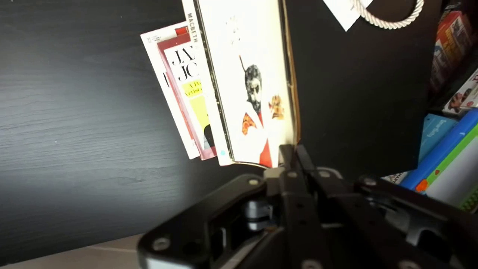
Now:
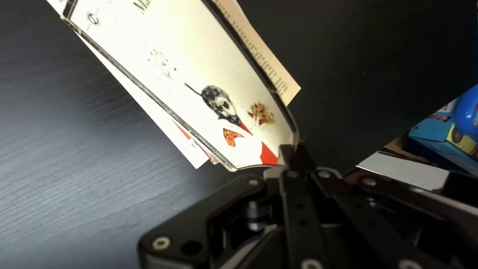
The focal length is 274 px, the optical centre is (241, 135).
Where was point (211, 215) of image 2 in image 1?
on the gripper
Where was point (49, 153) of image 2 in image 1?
[109, 120]
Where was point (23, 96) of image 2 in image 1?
[109, 85]
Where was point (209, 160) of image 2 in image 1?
[199, 156]
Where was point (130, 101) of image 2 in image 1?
[165, 105]
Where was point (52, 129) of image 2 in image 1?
[116, 108]
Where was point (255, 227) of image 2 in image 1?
moved
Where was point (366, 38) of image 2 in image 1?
[331, 112]
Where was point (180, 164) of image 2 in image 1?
[181, 153]
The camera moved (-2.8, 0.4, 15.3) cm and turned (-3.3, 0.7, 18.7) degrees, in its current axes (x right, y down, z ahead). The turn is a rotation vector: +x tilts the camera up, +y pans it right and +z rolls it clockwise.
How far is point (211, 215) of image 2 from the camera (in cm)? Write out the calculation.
In image 1: it moves with the camera, so can't triangulate
Estimated depth ~ 9.8 cm
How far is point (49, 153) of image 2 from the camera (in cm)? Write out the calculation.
In image 1: (109, 120)
Lens distortion: small
Without the rotation = (109, 120) rotated by (3.3, -0.7, -18.7) degrees = (104, 148)
Parallax in x = 104 - 49 = 55 px
Pixels from centre = 104 - 241 = -137 px
Depth = (focal length * move right - pixels from centre * move ahead) / parallax = (274 * (-2.8) - (-137) * 15.3) / 55 = (-767.2 - (-2096.1)) / 55 = 1328.9 / 55 = 24.2 cm
